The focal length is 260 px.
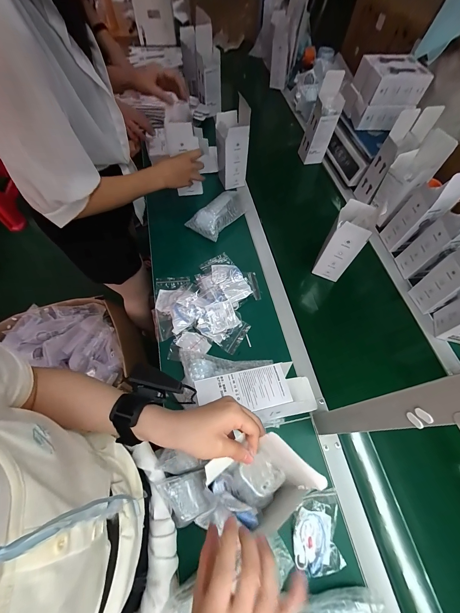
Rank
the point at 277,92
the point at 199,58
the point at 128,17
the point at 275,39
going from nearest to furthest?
1. the point at 199,58
2. the point at 275,39
3. the point at 277,92
4. the point at 128,17

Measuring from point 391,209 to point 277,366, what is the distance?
58.9cm

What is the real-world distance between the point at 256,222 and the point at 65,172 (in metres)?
0.509

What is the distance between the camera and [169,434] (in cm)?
27.4

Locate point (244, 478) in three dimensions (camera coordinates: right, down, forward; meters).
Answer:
(0.017, 0.199, 0.299)

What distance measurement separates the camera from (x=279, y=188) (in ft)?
3.597

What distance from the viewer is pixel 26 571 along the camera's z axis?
6.65 inches

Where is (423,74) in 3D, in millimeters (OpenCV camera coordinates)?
(538, -647, 720)

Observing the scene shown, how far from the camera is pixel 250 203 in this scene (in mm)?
795

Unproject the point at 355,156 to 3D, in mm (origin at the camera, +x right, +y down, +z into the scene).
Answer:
(407, -487, 835)

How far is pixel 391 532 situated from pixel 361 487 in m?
0.072

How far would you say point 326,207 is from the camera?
1.099 metres

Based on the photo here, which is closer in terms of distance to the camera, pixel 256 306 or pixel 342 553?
pixel 342 553

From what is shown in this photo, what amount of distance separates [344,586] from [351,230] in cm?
63.8

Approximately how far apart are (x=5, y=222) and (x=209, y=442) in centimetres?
206.2

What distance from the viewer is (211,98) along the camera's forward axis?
3.337ft

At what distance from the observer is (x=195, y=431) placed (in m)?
0.271

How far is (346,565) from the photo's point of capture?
42.8 cm

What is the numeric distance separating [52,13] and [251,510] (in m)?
0.710

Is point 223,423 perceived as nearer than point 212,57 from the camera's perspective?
Yes

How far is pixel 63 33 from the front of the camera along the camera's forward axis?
1.276 ft

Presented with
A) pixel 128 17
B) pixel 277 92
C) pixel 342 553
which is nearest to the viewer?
pixel 342 553

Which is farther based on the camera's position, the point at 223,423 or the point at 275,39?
the point at 275,39
